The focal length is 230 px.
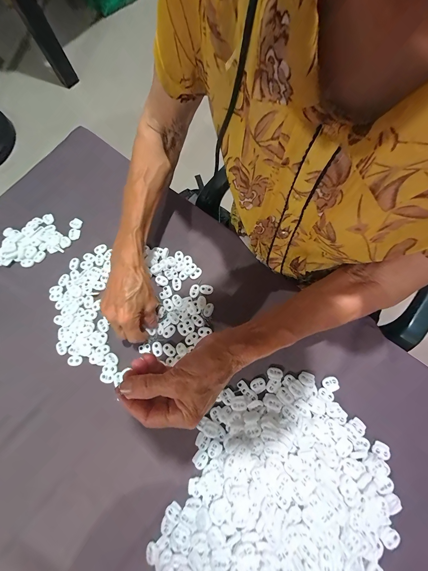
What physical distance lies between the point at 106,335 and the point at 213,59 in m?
0.371

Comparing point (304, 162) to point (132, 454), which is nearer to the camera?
point (304, 162)

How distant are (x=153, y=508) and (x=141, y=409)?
0.204 metres

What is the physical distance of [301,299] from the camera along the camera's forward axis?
280 millimetres

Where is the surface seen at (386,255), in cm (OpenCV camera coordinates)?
(17.2, -3.0, 23.3)

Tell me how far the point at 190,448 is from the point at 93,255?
347 millimetres

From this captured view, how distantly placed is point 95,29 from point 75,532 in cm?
203.3

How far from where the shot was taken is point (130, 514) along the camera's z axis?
0.310 metres

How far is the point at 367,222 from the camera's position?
0.712ft

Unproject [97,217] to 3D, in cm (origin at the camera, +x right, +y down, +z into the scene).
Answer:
(-22.0, -12.9, 44.2)

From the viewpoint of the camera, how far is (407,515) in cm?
28.7

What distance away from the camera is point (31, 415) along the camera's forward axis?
1.154ft

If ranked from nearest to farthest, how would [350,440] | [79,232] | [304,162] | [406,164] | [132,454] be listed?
[406,164] → [304,162] → [350,440] → [132,454] → [79,232]

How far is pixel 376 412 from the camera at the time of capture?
0.329 m

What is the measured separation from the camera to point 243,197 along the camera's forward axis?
11.85 inches

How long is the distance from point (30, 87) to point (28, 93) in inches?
1.43

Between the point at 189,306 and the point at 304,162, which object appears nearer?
the point at 304,162

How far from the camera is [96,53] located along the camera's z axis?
4.189ft

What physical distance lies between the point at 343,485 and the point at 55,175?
2.255ft

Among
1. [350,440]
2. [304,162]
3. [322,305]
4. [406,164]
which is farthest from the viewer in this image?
[350,440]

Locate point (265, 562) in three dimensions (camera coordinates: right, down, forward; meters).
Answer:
(0.058, 0.311, 0.263)

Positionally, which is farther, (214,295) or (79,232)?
(79,232)

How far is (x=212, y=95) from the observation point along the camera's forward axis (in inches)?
9.64
